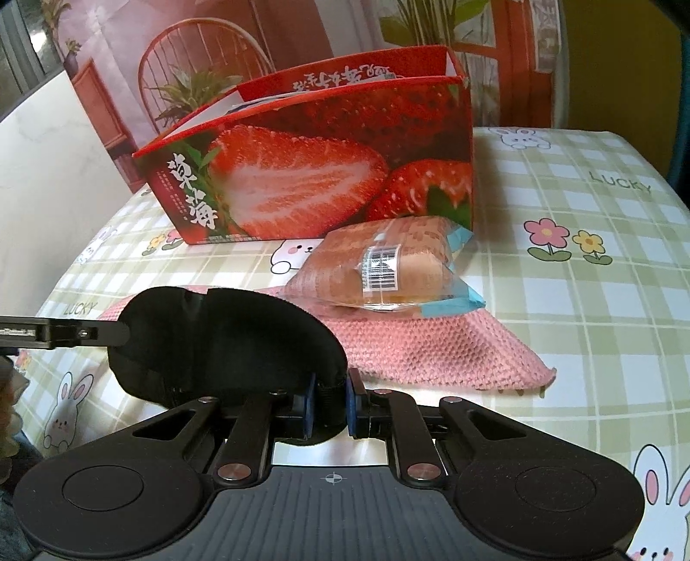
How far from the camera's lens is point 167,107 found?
60.9 centimetres

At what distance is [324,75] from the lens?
35.1 cm

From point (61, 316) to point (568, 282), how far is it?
2.002 ft

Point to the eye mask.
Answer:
[224,337]

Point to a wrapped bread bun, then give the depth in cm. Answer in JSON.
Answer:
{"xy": [384, 268], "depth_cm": 16.9}

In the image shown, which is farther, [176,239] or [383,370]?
[176,239]

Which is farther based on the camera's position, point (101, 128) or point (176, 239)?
point (101, 128)

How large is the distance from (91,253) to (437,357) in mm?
587

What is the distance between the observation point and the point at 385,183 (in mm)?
221

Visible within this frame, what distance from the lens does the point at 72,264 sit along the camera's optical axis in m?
0.47

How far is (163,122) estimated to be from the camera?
2.151 ft

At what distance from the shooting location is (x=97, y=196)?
0.96 meters

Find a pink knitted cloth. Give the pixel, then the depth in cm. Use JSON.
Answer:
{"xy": [431, 350], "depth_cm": 17.7}

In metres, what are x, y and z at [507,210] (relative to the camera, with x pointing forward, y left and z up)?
(0.248, -0.161, 0.080)

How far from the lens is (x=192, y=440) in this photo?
0.214 feet

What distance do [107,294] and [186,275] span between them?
0.15 meters

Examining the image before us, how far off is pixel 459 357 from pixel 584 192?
0.797 ft

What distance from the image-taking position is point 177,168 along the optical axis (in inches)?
10.32

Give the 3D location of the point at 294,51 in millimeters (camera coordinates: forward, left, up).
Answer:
(448, 60, 445)

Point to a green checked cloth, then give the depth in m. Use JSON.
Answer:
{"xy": [582, 302], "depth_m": 0.169}

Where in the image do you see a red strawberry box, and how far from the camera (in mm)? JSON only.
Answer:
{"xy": [319, 173], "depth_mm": 231}
